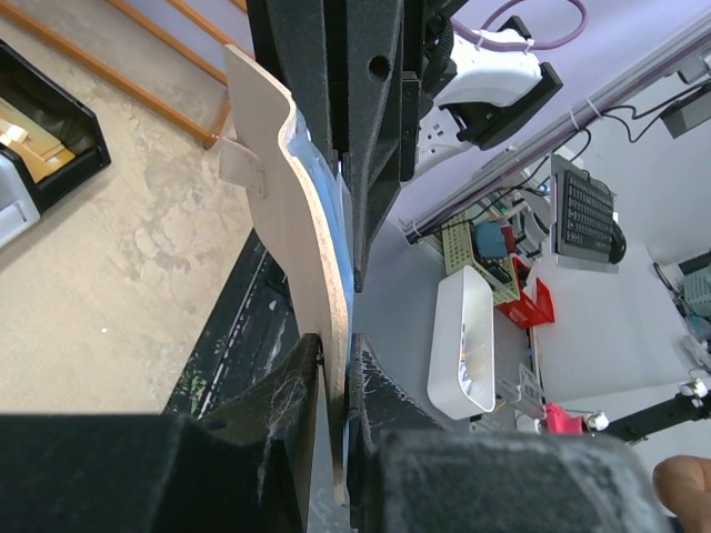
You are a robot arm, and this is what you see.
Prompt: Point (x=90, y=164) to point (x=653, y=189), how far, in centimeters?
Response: approx 309.3 centimeters

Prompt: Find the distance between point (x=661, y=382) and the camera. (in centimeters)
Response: I'd estimate 250.6 centimeters.

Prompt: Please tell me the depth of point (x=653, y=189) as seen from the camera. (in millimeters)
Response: Roughly 2687 millimeters from the viewpoint.

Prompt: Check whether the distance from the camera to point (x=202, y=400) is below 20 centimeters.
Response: nope

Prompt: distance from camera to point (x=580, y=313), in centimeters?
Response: The camera is 323.0 centimeters from point (x=580, y=313).

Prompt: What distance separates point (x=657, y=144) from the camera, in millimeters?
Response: I'd estimate 2483 millimeters.

